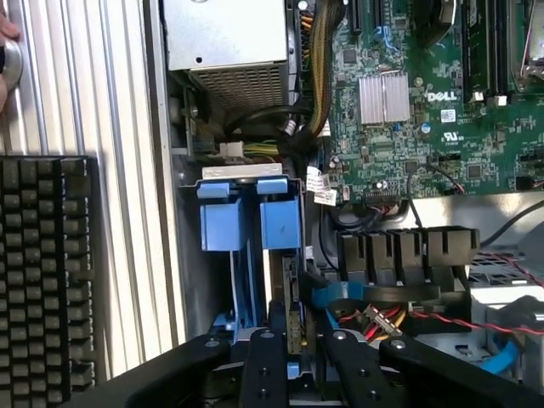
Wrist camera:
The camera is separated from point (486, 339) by 24.1 cm.
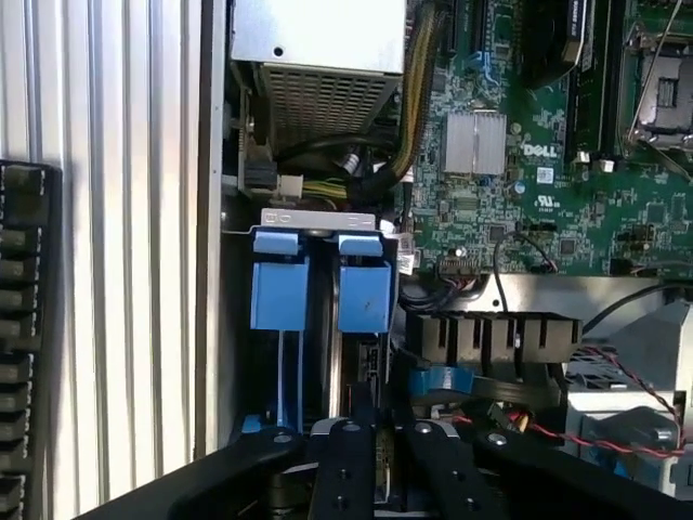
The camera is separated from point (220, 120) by 14.6 cm.
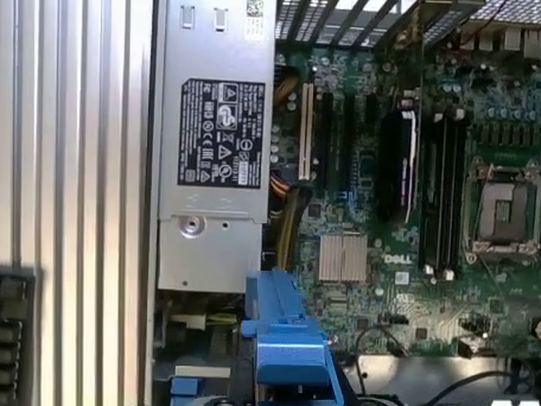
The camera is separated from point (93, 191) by 44.7 cm.
